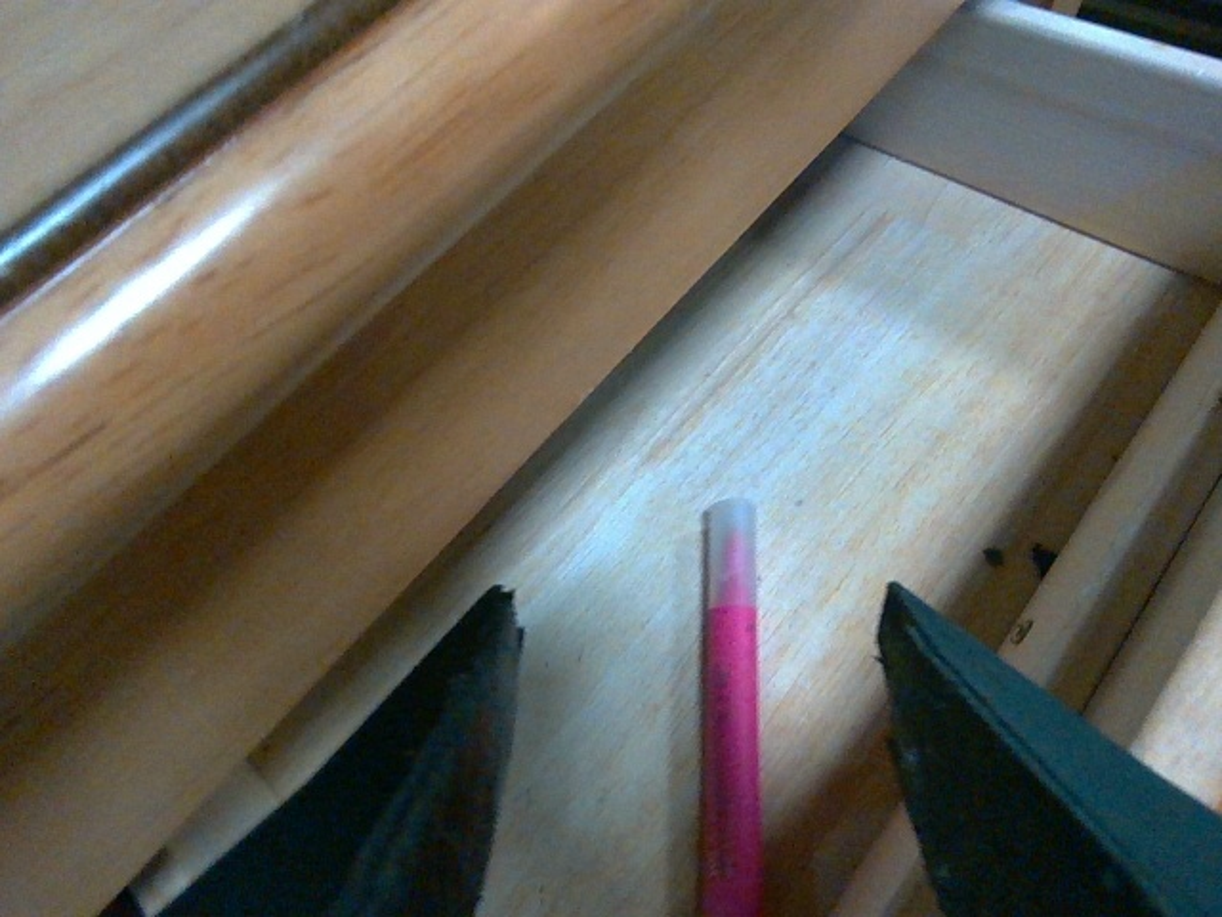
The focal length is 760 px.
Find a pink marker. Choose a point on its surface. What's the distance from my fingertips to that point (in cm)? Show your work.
Where the fingertips would meet: pixel (687, 608), depth ≈ 10.2 cm
Pink marker: pixel (730, 726), depth ≈ 21.7 cm
Forward = object depth - fingertip depth = 21.7 - 10.2 = 11.5 cm
Right of the fingertips ≈ 2.4 cm
Down from the fingertips ≈ 5.5 cm
Straight-line distance = √(forward² + right² + down²) = √(11.5² + 2.4² + 5.5²) = 13.0 cm
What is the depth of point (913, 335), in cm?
27.9
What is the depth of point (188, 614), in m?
0.097
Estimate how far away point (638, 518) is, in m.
0.267
